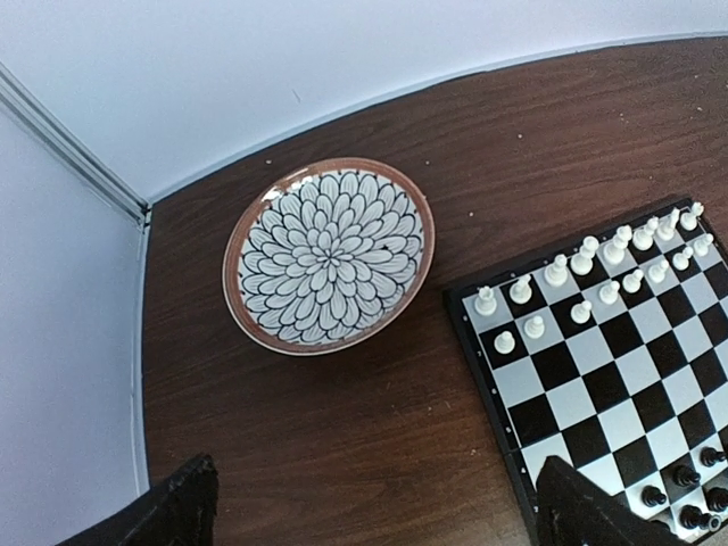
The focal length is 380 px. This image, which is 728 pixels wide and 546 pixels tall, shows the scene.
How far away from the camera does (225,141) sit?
49.1 centimetres

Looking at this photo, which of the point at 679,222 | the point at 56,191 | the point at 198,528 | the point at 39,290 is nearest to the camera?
the point at 198,528

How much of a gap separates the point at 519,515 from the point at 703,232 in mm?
306

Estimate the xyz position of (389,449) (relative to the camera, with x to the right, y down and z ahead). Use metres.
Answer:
(0.012, 0.133, 0.288)

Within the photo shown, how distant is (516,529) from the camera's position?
0.775 feet

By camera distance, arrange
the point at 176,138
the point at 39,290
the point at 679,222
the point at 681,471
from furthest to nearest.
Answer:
the point at 176,138
the point at 39,290
the point at 679,222
the point at 681,471

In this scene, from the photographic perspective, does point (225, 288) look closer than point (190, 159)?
Yes

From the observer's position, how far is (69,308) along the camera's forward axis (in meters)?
0.35

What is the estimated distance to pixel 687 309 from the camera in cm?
25.1

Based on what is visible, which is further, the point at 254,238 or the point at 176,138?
the point at 176,138

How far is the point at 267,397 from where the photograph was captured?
332 millimetres

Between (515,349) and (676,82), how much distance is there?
1.540ft

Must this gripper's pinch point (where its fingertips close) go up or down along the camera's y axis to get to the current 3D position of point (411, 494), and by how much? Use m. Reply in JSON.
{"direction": "down", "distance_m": 0.111}

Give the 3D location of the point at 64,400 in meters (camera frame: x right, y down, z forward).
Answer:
(-0.319, 0.120, 0.294)

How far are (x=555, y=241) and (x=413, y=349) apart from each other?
0.17 m

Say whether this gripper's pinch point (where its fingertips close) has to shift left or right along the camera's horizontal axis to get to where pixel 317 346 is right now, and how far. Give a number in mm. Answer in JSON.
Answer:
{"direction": "left", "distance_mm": 47}

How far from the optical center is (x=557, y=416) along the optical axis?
251mm

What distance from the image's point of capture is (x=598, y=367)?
10.10 inches

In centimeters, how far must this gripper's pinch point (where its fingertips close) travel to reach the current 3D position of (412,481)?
20.8

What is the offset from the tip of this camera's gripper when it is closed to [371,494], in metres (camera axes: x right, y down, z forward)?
(-0.003, 0.115, 0.182)

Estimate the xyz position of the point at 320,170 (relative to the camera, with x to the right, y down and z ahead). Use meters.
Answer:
(-0.057, -0.120, 0.390)

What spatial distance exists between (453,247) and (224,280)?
8.65 inches

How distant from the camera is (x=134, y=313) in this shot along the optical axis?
16.94 inches

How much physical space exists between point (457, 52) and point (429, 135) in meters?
0.15

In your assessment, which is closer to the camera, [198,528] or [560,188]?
[198,528]

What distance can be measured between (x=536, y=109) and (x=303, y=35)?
293 millimetres

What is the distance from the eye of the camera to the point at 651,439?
0.726 feet
